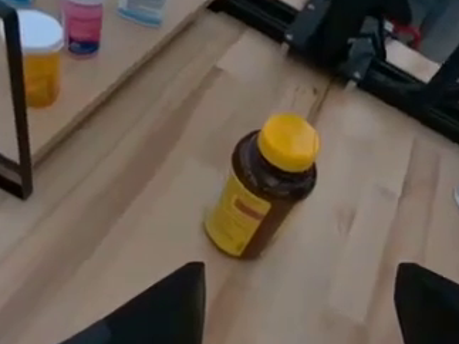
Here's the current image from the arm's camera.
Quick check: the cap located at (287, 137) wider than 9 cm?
no
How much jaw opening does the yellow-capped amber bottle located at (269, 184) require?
About 6.1 cm.
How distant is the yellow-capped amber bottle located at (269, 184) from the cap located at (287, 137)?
3.7 cm or so.
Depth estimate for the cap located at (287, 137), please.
About 34.3 cm from the camera.
